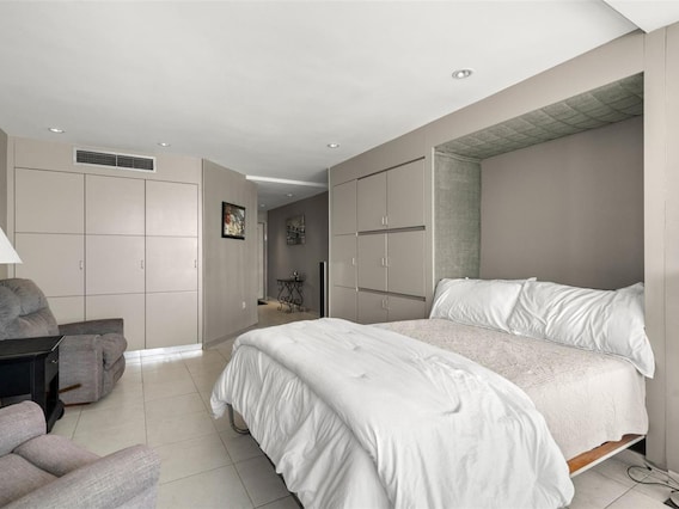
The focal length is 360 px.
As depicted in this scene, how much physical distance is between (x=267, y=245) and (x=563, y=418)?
898cm

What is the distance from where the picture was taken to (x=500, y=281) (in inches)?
120

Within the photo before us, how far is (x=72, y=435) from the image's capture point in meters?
2.58

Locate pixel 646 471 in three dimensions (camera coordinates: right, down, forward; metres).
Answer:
(1.76, 1.25, 2.05)

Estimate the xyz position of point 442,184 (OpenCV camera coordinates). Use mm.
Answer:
(1041, -703, 3623)

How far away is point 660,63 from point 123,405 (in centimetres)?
447

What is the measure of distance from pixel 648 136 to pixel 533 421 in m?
1.82

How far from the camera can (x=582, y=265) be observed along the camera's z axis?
297 centimetres

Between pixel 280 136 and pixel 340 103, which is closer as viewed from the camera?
pixel 340 103

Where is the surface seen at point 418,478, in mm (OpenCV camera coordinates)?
(258, 728, 1170)

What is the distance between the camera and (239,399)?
7.25 feet

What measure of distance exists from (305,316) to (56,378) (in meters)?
4.92

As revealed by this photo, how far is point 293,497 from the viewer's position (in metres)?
1.87

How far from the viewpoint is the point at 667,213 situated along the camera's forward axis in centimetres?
201

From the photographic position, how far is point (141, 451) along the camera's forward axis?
46.4 inches

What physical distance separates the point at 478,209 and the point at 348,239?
1701mm

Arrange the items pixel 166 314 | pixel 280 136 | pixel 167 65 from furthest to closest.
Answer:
pixel 166 314
pixel 280 136
pixel 167 65

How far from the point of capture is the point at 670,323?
2.00 metres

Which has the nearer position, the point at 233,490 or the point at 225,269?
the point at 233,490

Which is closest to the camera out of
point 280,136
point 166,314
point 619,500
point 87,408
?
point 619,500

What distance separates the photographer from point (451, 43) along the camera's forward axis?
87.2 inches

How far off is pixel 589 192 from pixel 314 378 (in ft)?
8.92

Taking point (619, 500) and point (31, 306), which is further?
point (31, 306)
